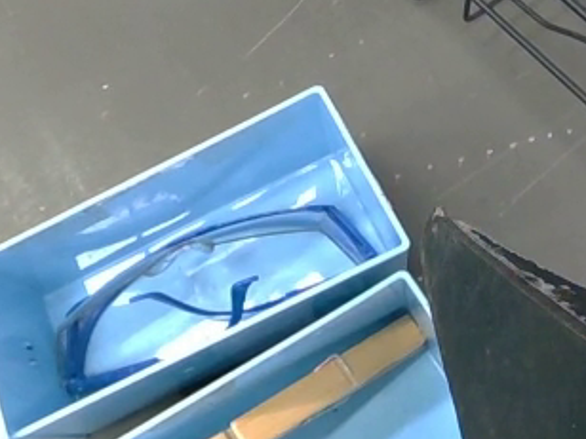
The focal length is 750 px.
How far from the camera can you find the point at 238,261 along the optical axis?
0.351 metres

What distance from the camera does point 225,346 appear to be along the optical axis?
0.289m

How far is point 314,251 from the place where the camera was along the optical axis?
1.140 feet

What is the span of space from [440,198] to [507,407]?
243mm

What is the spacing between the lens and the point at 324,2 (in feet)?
1.271

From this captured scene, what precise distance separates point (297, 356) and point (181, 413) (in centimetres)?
4.9

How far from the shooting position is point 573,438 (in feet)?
0.314

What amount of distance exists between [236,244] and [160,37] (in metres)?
0.127

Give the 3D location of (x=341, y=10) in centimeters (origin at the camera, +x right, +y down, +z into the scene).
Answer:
(2.5, -11.0, 38.5)

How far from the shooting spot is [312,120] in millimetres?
317

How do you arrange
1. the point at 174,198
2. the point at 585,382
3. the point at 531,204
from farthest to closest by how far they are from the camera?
the point at 531,204 → the point at 174,198 → the point at 585,382

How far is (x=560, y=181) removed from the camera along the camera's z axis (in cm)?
34.8

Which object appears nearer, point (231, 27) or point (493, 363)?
point (493, 363)

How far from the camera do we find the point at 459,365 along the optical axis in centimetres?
13.5

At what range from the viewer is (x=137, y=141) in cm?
38.1

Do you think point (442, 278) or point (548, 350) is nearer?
point (548, 350)

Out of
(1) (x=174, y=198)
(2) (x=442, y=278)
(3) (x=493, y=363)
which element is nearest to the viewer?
(3) (x=493, y=363)

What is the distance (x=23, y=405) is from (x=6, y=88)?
0.620 ft

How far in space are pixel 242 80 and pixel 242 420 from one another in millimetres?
176

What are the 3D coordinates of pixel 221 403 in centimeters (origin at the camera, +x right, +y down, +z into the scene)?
(-2.7, 6.8, 28.5)

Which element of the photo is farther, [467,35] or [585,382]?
[467,35]

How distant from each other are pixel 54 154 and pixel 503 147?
0.226 metres

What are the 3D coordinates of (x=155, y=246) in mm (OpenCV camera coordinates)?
(-66, 12, 355)
